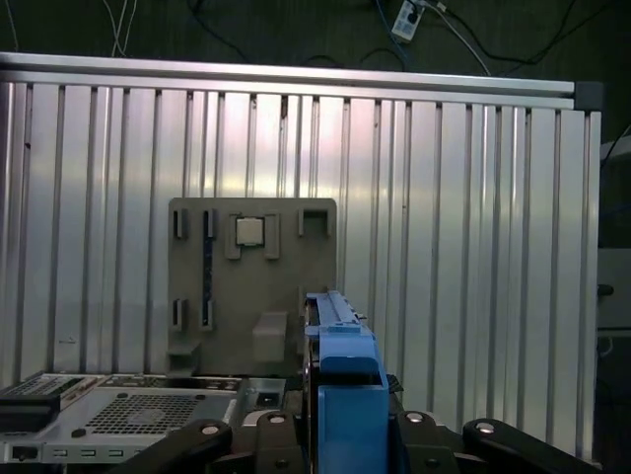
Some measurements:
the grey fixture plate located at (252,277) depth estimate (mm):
485
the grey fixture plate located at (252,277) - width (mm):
204
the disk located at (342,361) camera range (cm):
11.8
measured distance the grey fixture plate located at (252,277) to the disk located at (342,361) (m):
0.376
